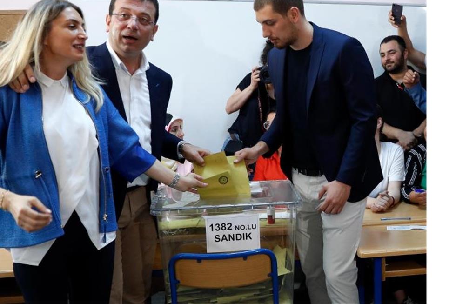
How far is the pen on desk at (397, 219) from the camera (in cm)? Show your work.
Edges: (380, 219), (411, 218)
Real size ≈ 16.7 cm
Size in pixels = √((411 − 380)² + (219 − 218)²) = 31 px
Focal length ≈ 420 px
Distance from the camera = focal length × real size / size in pixels = 420 × 16.7 / 31 = 226.3 cm
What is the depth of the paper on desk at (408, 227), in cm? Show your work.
Edges: (386, 228), (426, 227)
Real size ≈ 19.9 cm
Size in pixels = √((426 − 386)² + (228 − 227)²) = 40 px
Distance from the camera = focal length × real size / size in pixels = 420 × 19.9 / 40 = 208.9 cm
